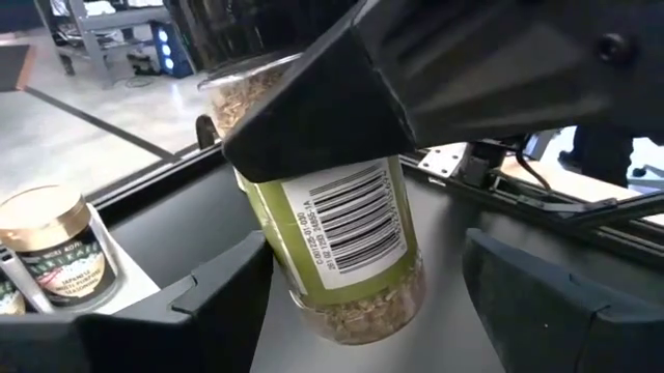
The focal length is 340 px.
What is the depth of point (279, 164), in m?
0.07
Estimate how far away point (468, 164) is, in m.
0.51
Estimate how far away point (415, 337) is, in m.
0.32
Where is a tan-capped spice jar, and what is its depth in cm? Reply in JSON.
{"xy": [47, 233], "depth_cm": 25.0}
